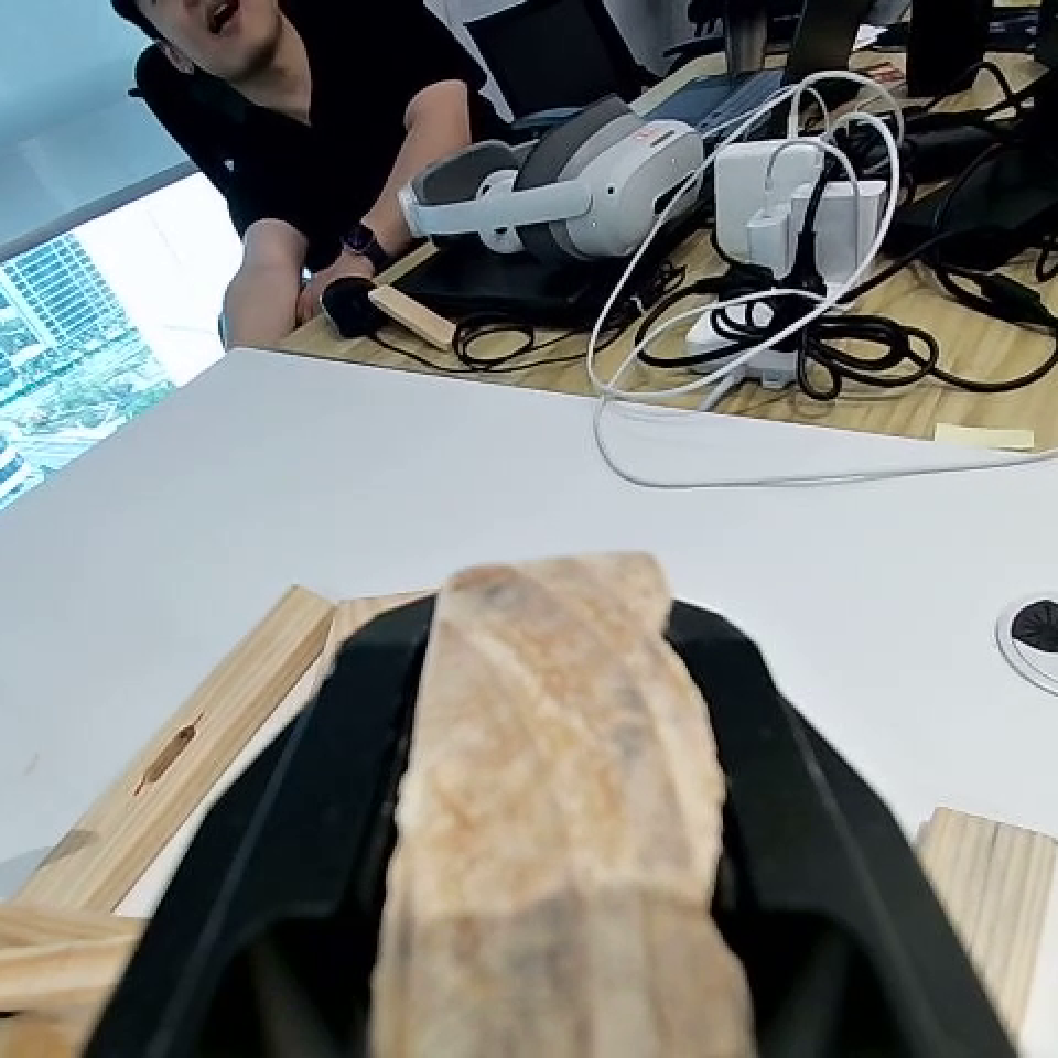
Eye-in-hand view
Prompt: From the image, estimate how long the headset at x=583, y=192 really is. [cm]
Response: about 22.5 cm

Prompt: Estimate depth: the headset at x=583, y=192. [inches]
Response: about 20.4 in

